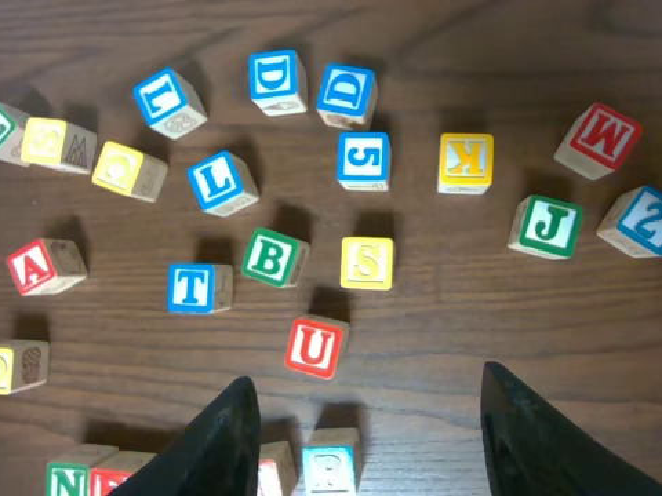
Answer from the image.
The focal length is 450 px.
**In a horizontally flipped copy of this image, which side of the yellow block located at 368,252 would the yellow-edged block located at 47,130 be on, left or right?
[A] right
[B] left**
[A] right

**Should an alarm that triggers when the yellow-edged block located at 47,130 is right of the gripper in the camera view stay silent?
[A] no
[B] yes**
[B] yes

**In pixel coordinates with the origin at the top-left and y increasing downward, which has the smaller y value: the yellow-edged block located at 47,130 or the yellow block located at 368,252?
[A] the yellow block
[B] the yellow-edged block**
[B] the yellow-edged block

